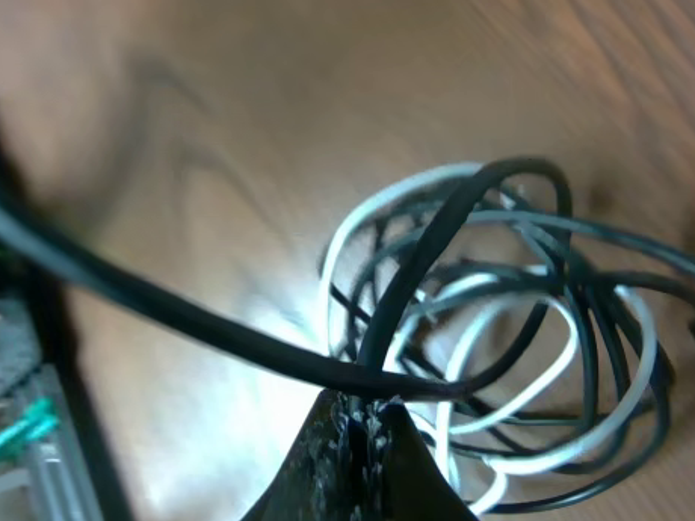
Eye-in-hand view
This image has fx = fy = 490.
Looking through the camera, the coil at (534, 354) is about 23.7 centimetres away.
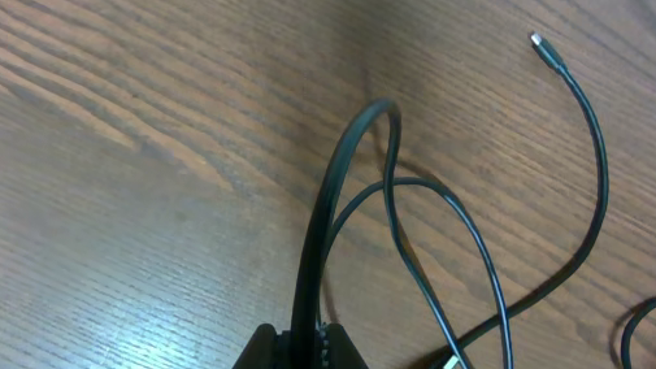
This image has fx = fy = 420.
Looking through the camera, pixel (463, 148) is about 27.9 centimetres away.
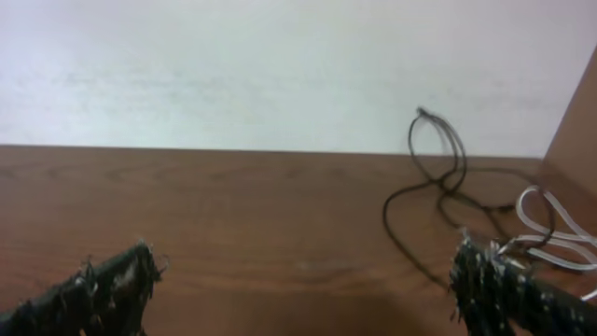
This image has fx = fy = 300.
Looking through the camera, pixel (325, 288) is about 35.9 centimetres away.
